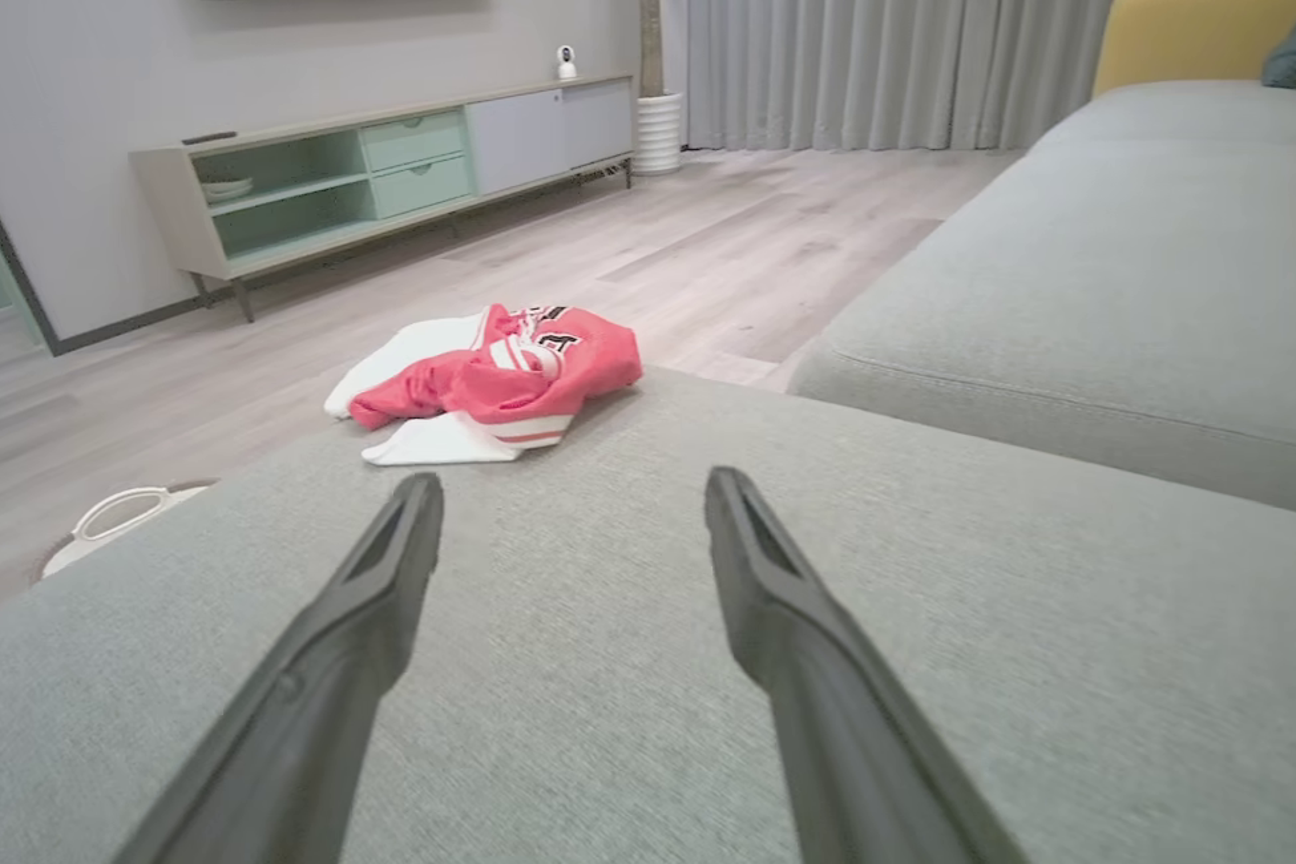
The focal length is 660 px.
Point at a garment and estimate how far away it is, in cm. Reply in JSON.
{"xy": [548, 356], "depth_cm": 42.1}
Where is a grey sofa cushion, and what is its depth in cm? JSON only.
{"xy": [1139, 629], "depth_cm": 23.2}
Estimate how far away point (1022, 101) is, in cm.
294.1
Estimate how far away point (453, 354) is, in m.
0.485
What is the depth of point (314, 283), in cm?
230.7
